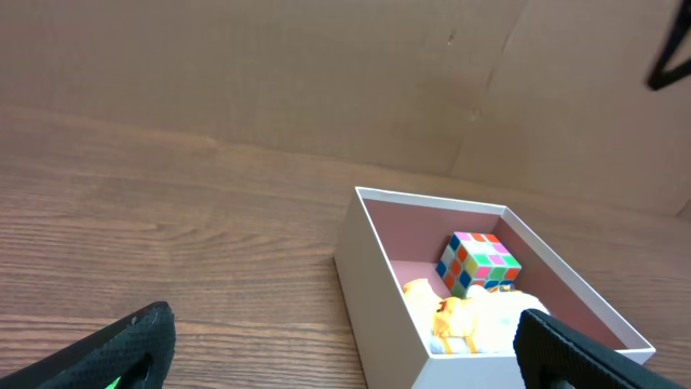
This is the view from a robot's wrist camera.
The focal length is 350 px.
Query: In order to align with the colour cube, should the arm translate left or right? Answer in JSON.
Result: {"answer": "right"}
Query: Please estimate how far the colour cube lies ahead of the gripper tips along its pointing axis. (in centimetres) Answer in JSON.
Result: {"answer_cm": 21.9}
